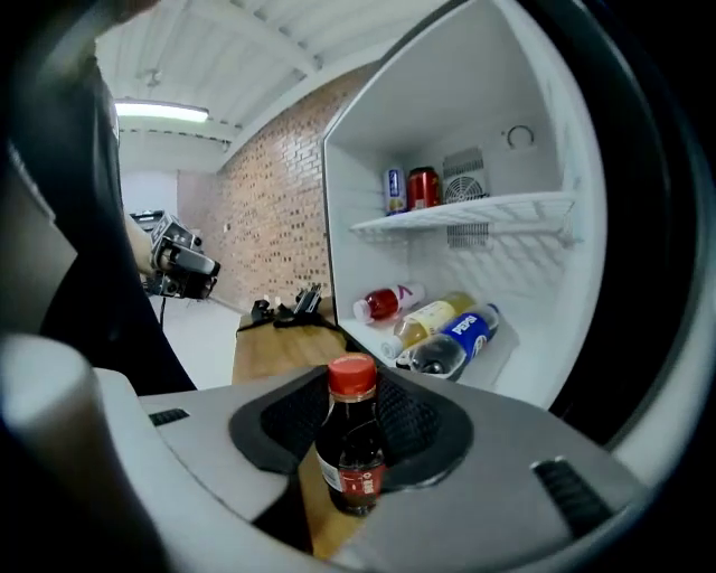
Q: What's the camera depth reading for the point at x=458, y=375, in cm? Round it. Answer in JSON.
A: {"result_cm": 15}
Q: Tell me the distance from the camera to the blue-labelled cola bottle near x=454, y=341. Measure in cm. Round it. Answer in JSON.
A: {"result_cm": 17}
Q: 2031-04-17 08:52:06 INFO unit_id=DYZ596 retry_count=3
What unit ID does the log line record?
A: DYZ596
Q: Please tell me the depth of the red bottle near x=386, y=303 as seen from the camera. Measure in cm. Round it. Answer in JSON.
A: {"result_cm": 35}
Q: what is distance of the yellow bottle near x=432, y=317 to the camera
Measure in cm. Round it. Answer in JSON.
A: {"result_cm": 24}
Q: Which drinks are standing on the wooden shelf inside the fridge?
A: The fridge shelf is white wire, not wooden; two cans stand on it.
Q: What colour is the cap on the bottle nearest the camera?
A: Red
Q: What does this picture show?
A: A gripper's wide-angle view shows a dark bottle between its jaws in front of an open fridge holding drink cans and bottles, with a brick wall to the left.
